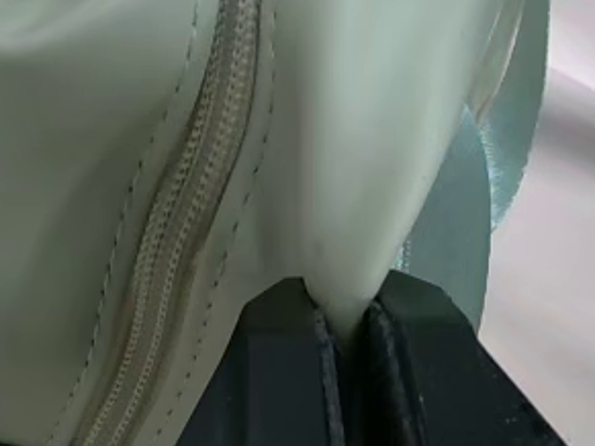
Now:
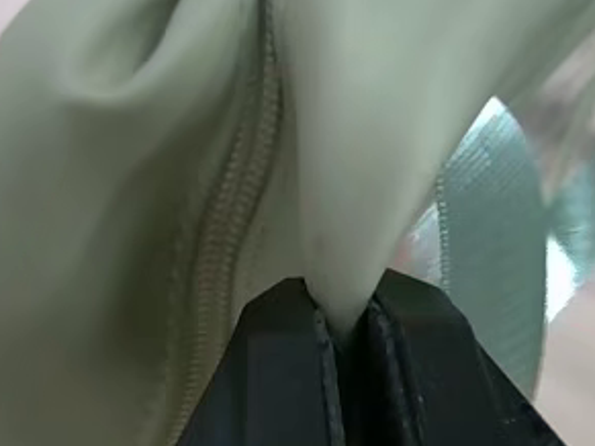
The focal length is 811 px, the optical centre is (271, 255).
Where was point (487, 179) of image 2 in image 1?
hidden
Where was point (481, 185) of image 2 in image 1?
hidden
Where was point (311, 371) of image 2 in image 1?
on the gripper
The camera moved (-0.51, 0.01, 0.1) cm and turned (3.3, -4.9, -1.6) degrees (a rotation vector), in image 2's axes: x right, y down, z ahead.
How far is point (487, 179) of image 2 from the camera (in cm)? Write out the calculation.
In image 1: hidden, so can't triangulate
Depth by eye: about 11.6 cm
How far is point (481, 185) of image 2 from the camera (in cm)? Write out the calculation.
In image 1: hidden, so can't triangulate
Depth by eye: about 11.5 cm
